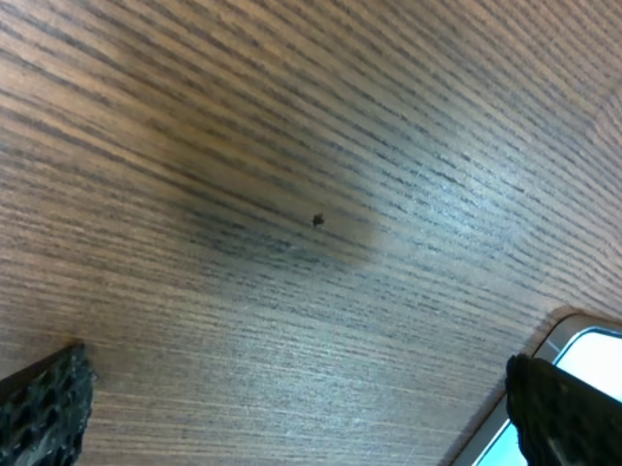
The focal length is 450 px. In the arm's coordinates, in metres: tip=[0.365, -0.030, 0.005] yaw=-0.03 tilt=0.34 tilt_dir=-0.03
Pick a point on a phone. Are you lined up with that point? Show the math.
Phone: at (614, 356)
Where the gripper would land: (279, 322)
Gap right in the picture ≈ 0.123 m
Gap up in the picture ≈ -0.042 m
Picture right, in the arm's axes = (cos(yaw), sin(yaw)) = (cos(-0.03), sin(-0.03)) = (1.000, -0.030)
Picture up, in the arm's axes = (-sin(yaw), cos(yaw)) = (0.030, 1.000)
Move = gap right × picture right + gap up × picture up = 0.123 × (1.000, -0.030) + (-0.042) × (0.030, 1.000) = (0.122, -0.046) m
Goal = tip + move = (0.365, -0.030) + (0.122, -0.046) = (0.487, -0.076) m
Distance to move = √(0.122² + (-0.046)²) = 0.130 m
Lined up (within 0.02 m)? 0.130 ≥ 0.02, so no
